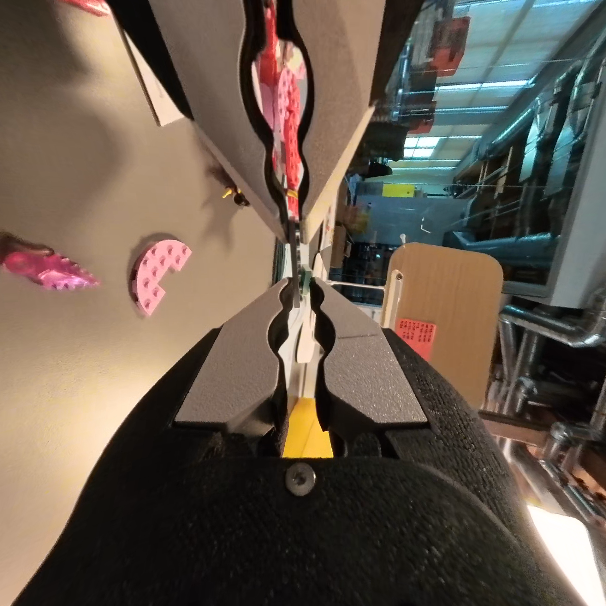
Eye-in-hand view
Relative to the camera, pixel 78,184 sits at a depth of 101mm.
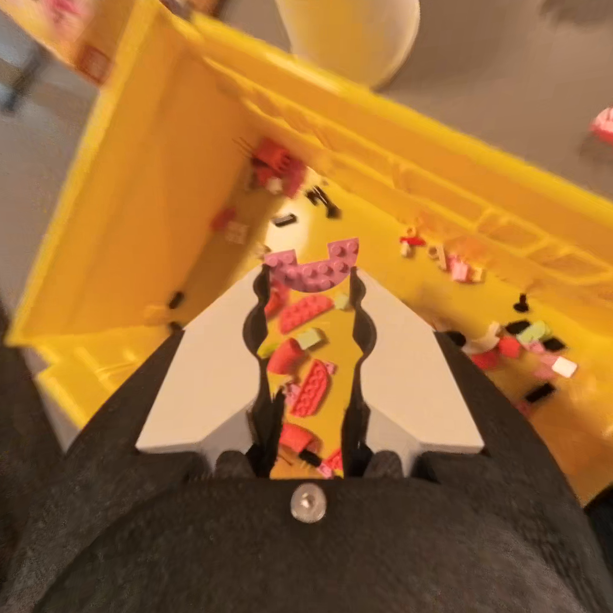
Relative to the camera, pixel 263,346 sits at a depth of 238mm.
